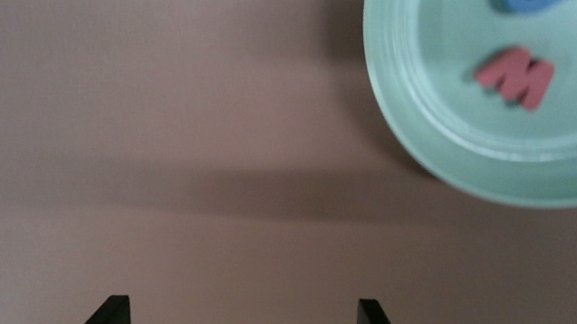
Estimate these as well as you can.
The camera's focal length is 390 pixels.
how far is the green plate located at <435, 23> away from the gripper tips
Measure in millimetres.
approx 168 millimetres
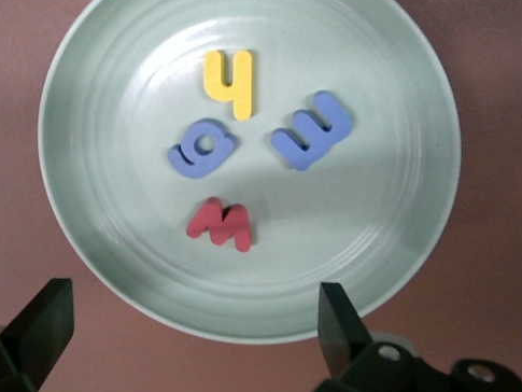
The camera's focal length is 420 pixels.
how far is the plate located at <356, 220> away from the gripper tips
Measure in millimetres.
approx 99 millimetres
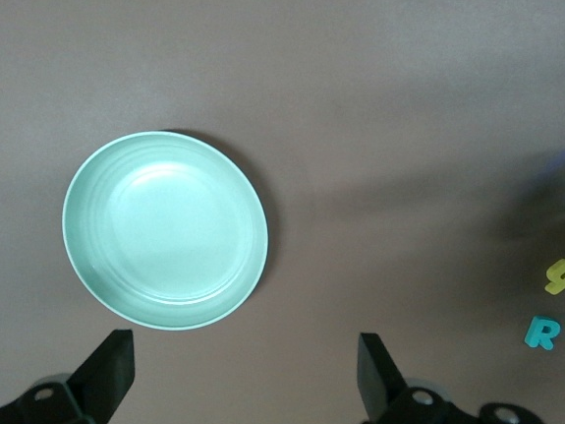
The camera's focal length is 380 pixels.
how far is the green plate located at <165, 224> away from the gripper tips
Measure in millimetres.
approx 242 millimetres
